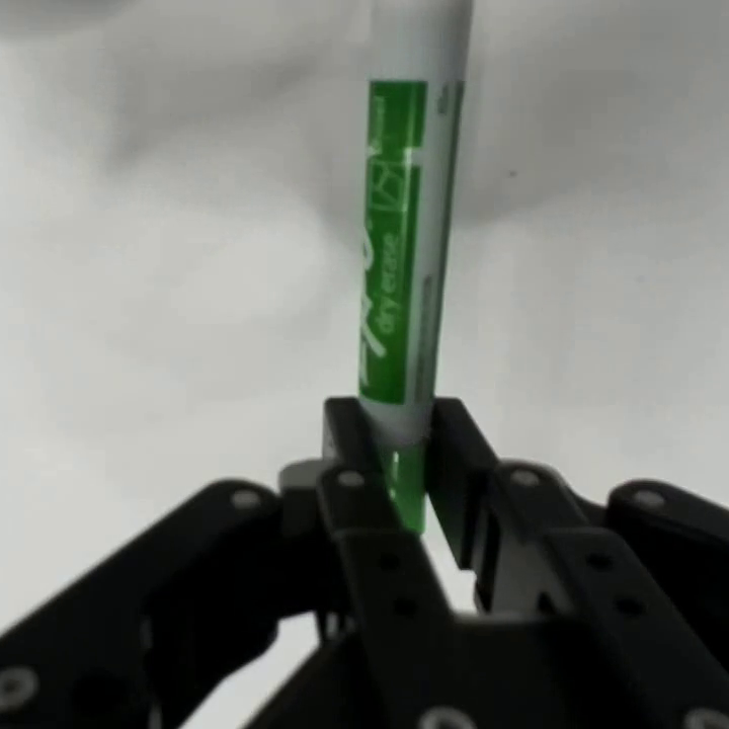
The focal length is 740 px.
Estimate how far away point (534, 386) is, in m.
0.259
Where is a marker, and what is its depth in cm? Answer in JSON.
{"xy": [401, 158], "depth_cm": 13.5}
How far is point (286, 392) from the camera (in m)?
0.277
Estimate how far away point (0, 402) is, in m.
0.300
